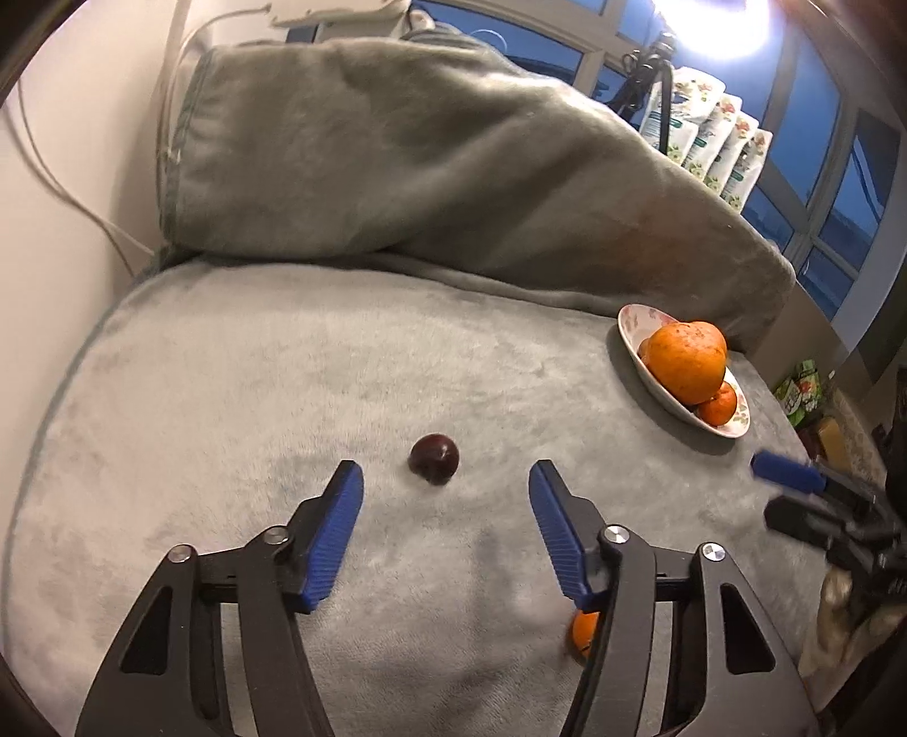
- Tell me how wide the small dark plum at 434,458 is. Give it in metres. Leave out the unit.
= 0.024
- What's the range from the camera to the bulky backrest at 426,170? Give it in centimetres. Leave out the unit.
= 22.8
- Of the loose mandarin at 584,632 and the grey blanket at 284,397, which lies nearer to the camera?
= loose mandarin
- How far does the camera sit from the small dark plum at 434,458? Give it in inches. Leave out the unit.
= 6.4
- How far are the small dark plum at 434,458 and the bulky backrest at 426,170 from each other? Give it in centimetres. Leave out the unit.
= 20.4
